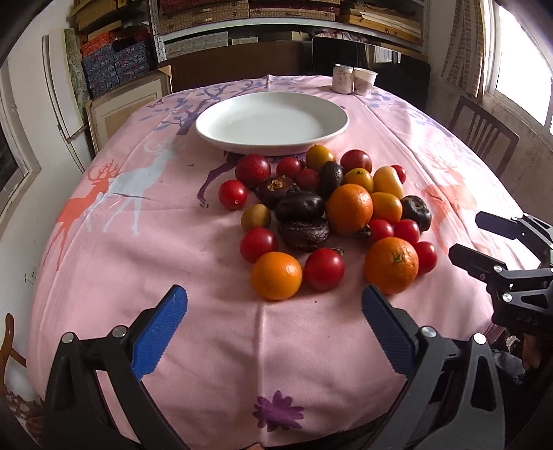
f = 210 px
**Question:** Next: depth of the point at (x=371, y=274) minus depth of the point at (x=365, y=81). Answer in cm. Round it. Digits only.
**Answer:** -33

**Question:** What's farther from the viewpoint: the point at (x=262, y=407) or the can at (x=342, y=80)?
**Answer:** can at (x=342, y=80)

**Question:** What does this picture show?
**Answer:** A cluster of red, orange, yellow and dark fruit-like items sits on a table with a pink patterned cloth, near a large white dish and black robotic grippers with blue tips.

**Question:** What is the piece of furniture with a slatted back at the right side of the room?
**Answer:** A chair

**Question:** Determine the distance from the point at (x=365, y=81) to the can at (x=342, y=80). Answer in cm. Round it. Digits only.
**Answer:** 7

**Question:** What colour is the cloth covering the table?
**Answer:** The cloth is mainly pink.

